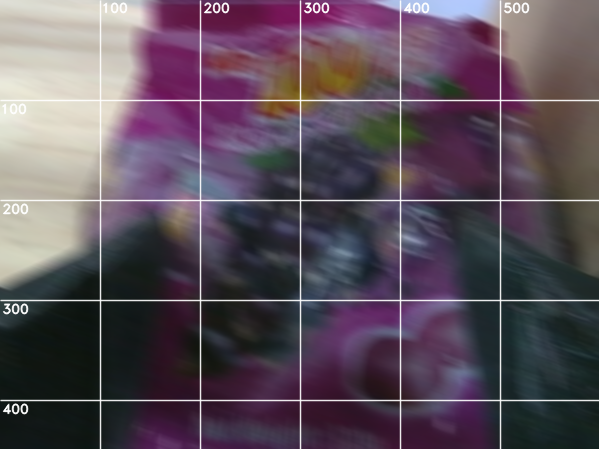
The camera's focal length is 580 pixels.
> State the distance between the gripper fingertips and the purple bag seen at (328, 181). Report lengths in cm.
The purple bag seen at (328, 181) is 1.5 cm away.
